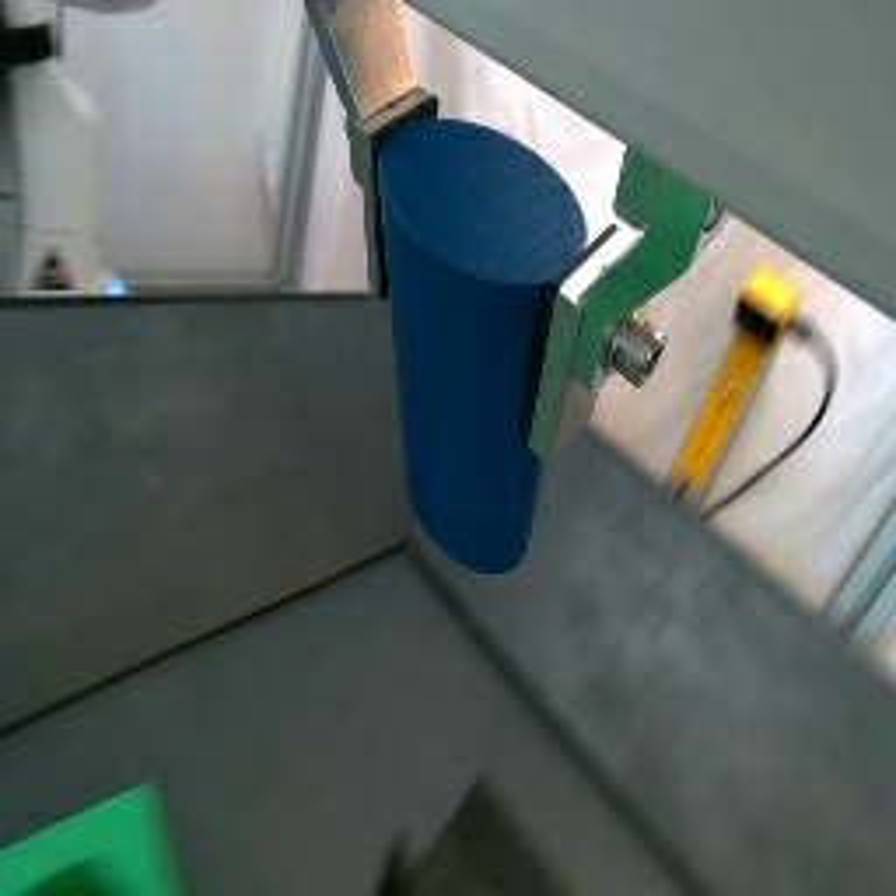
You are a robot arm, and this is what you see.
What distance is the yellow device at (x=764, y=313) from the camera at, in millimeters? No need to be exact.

492 mm, roughly.

